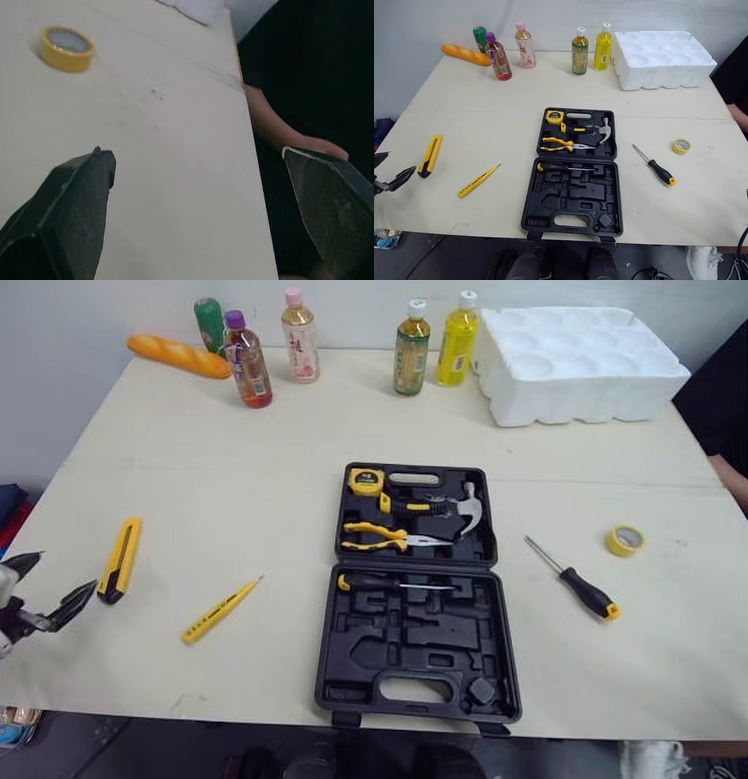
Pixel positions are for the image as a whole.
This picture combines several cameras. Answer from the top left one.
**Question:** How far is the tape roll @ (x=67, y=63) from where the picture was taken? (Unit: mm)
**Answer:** Close to 230 mm.

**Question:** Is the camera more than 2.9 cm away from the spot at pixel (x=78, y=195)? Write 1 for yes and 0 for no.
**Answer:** 1

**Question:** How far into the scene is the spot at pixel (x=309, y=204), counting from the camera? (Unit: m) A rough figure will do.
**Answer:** It's 0.08 m away.

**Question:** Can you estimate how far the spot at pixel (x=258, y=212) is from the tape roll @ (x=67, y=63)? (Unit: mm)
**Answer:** Looks like 233 mm.

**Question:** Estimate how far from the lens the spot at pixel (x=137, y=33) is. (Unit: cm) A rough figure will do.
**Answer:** Around 38 cm.

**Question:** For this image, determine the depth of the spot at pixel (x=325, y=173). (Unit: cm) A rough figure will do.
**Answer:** I'd estimate 7 cm.

